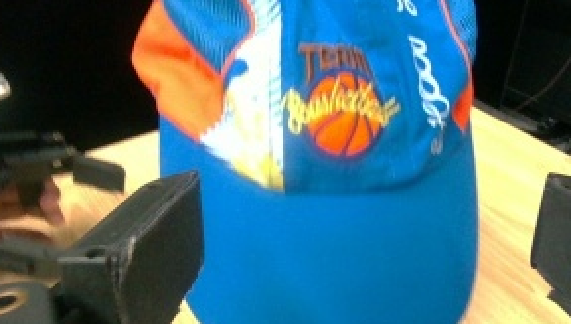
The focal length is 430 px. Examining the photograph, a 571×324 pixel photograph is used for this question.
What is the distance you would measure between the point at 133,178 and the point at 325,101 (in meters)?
0.349

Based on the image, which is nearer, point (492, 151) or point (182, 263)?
point (182, 263)

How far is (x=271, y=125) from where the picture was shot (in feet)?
0.597

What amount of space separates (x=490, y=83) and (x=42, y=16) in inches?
52.30

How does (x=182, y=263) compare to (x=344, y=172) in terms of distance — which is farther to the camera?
(x=344, y=172)

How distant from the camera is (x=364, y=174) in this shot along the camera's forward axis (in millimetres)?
178

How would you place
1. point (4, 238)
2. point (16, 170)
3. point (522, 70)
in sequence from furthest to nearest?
point (522, 70)
point (16, 170)
point (4, 238)

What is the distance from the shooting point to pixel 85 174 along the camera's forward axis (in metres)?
0.359

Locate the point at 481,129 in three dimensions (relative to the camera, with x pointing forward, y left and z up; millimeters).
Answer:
(506, -239, 40)

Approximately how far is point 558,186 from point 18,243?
29.5cm

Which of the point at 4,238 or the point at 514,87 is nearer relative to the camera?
the point at 4,238

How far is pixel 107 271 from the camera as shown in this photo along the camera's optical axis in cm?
6.4

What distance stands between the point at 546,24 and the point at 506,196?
112.5 cm

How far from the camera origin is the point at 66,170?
1.162ft

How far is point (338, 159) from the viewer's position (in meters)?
0.178

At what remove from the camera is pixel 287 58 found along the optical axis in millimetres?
186

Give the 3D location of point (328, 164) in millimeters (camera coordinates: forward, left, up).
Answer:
(178, -18, -1)

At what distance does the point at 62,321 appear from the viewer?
64 mm

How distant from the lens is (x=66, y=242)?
402 millimetres

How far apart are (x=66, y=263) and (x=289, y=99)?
0.423 ft

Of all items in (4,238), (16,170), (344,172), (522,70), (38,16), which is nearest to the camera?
(344,172)

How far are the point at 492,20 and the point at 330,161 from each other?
4.597 feet

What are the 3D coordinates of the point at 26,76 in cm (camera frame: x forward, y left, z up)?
(108.1, 60.9, 20.3)
